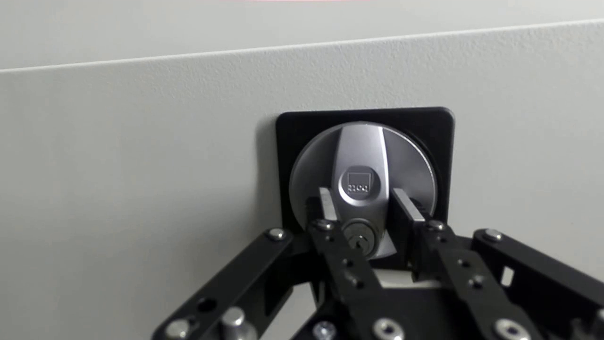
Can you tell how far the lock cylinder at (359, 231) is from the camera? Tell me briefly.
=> The depth of the lock cylinder at (359, 231) is 16.6 centimeters.
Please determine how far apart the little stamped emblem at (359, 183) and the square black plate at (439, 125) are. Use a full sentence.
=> Measured in 3D, the distance from the little stamped emblem at (359, 183) to the square black plate at (439, 125) is 5.7 centimeters.
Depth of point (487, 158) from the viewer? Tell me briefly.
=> The z-distance from the camera to point (487, 158) is 19.1 centimeters.
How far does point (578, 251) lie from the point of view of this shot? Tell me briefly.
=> The range from the camera to point (578, 251) is 20.0 centimeters.
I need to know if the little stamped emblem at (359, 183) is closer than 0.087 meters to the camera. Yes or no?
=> no
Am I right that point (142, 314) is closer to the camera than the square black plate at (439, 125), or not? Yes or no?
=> no
